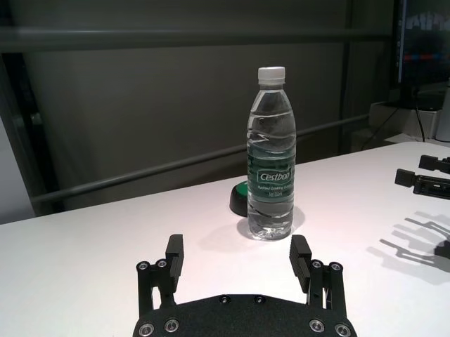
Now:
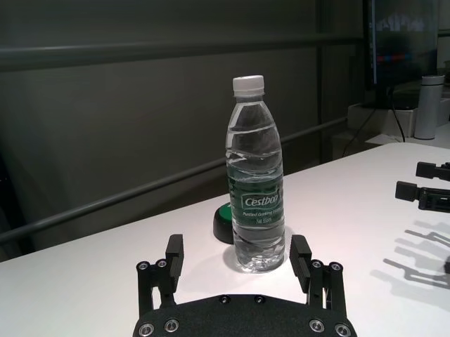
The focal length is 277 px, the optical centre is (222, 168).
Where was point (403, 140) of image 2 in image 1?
[423, 141]
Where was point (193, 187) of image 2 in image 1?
[211, 170]
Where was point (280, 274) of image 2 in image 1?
[286, 244]
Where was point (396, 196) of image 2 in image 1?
[396, 182]
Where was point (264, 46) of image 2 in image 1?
[290, 39]
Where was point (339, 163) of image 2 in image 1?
[353, 156]
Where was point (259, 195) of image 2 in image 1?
[273, 171]
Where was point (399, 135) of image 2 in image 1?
[419, 136]
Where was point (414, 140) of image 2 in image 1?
[434, 141]
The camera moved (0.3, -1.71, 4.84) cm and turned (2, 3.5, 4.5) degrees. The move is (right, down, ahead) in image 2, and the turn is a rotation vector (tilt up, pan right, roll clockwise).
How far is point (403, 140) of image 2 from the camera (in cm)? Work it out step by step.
Same point in image 1: (423, 141)
Lens distortion: small
Without the rotation = (423, 141) rotated by (-2, -3.5, -4.5) degrees = (395, 137)
Disparity in x = 395 − 403 = -8 px, too small to triangulate
Depth by eye ≈ 95.5 cm
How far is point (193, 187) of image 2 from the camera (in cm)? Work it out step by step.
Same point in image 1: (211, 170)
Lens distortion: small
Without the rotation = (211, 170) rotated by (-2, -3.5, -4.5) degrees = (195, 181)
Disparity in y = 181 − 187 = -6 px, too small to triangulate
Depth by eye ≈ 106.3 cm
